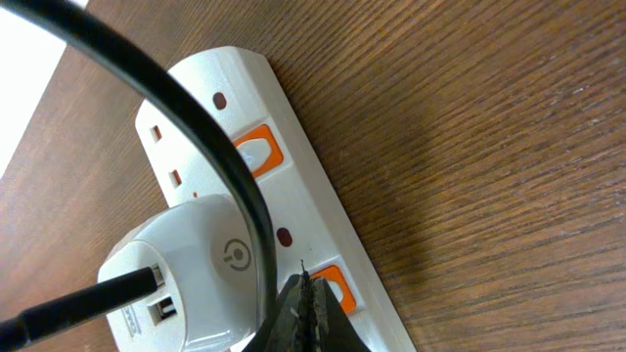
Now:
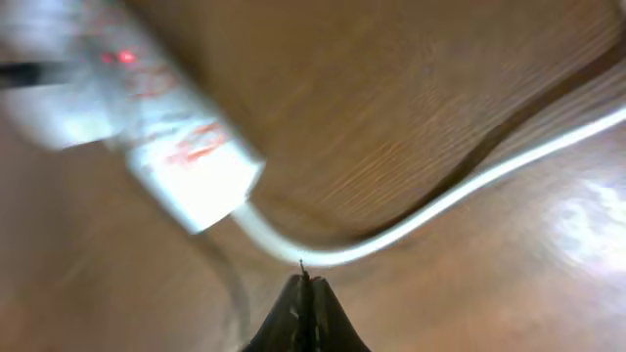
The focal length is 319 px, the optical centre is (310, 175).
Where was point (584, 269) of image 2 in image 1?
out of view
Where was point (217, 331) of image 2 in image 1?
out of view
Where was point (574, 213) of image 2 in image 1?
out of view
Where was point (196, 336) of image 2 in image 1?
out of view
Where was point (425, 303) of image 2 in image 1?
out of view
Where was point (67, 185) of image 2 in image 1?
hidden
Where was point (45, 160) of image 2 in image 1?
hidden
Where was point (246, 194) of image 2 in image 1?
out of view
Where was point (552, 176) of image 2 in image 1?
out of view
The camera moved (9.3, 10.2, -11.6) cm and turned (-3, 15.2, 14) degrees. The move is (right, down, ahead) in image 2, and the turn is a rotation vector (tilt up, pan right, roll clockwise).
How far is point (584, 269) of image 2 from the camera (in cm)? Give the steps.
In image 1: out of view, so can't triangulate
Depth ≈ 20.9 cm
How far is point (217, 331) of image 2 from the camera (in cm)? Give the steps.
In image 1: out of view, so can't triangulate
Depth ≈ 30.1 cm
